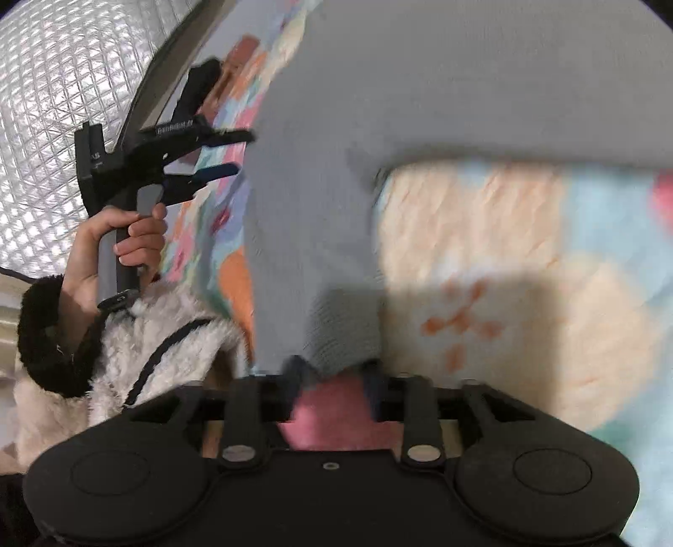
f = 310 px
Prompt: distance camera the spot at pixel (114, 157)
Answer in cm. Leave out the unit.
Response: 23.6

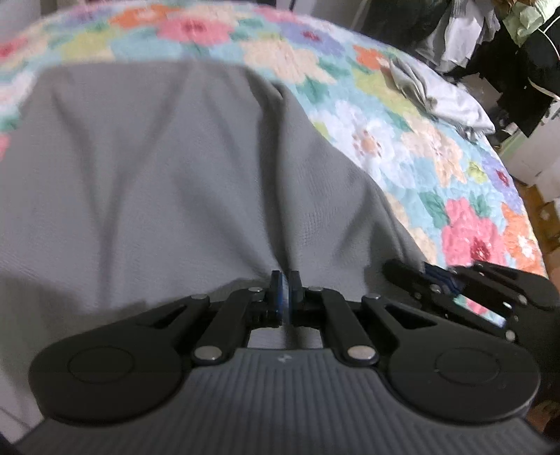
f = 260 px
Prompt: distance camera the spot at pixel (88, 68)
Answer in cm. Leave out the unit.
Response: 22.9

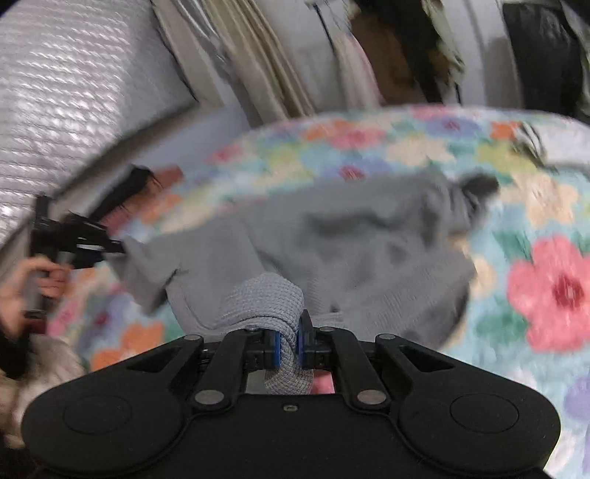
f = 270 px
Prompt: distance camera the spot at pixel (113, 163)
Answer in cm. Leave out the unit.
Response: 103.0

